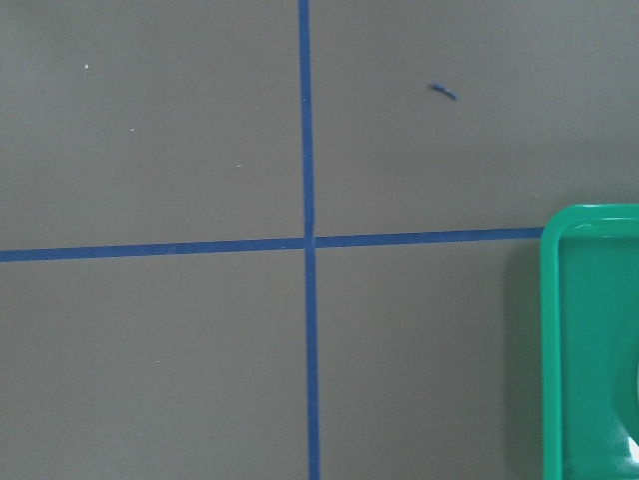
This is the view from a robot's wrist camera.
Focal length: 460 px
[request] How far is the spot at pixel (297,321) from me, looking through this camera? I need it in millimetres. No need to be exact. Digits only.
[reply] 417
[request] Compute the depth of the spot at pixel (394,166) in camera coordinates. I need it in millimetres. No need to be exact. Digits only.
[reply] 428
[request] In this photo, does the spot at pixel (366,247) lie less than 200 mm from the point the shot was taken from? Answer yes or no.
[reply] No
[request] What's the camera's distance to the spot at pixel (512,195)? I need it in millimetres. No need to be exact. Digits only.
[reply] 425
